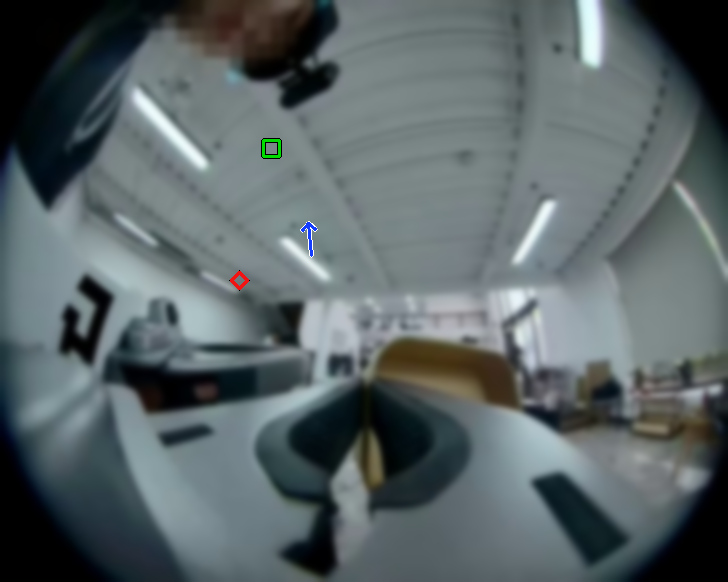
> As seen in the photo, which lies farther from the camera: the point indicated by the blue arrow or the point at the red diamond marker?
point at the red diamond marker
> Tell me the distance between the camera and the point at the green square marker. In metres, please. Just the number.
1.42
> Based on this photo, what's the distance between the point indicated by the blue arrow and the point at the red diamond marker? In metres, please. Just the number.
3.49
